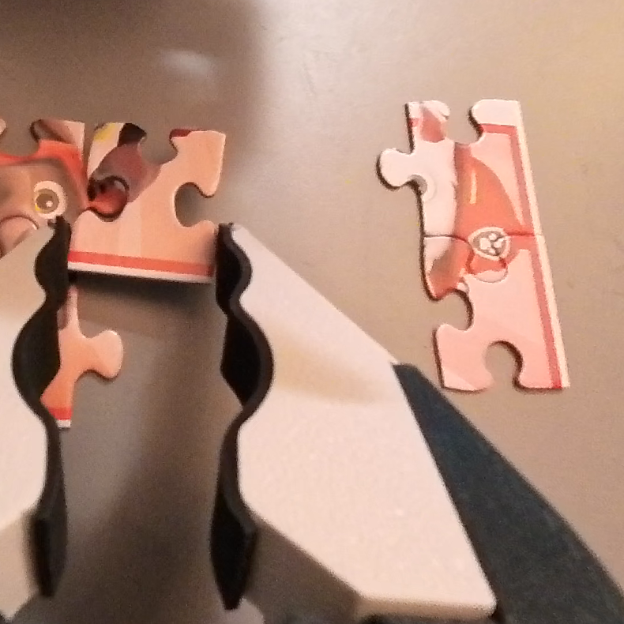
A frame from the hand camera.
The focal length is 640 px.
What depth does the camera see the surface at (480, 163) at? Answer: Around 19.1 centimetres
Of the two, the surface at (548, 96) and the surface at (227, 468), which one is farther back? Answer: The surface at (548, 96)
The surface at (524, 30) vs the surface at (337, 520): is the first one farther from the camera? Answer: Yes
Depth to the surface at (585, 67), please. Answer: Around 21.0 centimetres
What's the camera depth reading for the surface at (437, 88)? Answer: Around 19.2 centimetres
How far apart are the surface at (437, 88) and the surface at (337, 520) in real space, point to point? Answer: Around 14.9 centimetres
